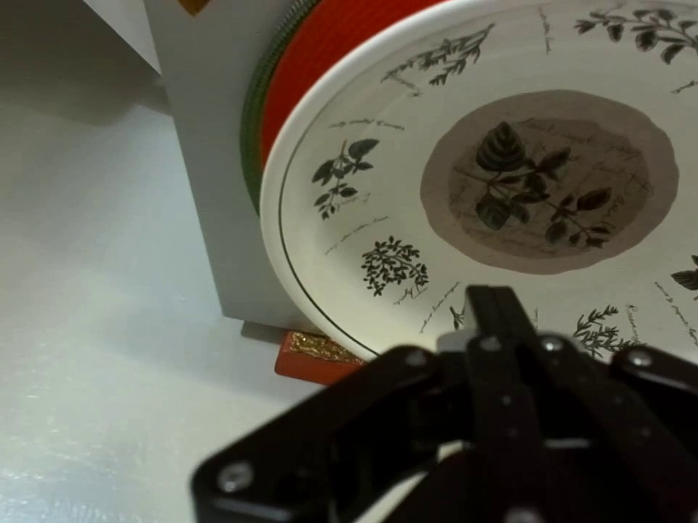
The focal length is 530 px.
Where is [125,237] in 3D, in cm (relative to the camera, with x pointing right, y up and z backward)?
(-26.8, 2.9, -67.3)

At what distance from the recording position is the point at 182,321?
61.7 centimetres

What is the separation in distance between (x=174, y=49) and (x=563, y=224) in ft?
0.864

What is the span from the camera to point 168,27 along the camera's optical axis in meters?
0.314

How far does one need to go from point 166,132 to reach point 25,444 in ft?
1.411

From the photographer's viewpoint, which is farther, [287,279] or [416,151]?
[287,279]

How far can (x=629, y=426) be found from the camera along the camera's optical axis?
8.7cm

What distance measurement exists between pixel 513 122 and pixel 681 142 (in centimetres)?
9.0

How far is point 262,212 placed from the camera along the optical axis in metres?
0.299

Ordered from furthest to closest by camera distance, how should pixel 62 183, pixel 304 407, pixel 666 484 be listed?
pixel 62 183, pixel 304 407, pixel 666 484

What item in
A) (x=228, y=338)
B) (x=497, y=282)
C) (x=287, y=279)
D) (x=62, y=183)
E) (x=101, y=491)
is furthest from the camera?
(x=62, y=183)

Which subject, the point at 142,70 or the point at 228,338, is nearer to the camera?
the point at 228,338

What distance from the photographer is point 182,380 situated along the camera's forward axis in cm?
58.0

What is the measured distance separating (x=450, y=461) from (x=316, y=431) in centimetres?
2.4

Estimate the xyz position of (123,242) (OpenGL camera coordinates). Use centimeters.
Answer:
(-26.9, 2.2, -66.7)

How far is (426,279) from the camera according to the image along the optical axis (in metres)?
0.403

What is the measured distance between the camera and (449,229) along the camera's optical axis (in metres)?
0.366

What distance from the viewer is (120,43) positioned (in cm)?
86.0

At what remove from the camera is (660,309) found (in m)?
0.359

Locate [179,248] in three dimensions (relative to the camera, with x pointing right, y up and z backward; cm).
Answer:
(-20.5, 1.5, -67.0)

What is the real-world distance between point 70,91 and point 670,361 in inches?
34.06

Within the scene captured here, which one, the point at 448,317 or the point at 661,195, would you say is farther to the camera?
the point at 448,317

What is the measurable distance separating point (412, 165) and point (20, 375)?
474 millimetres
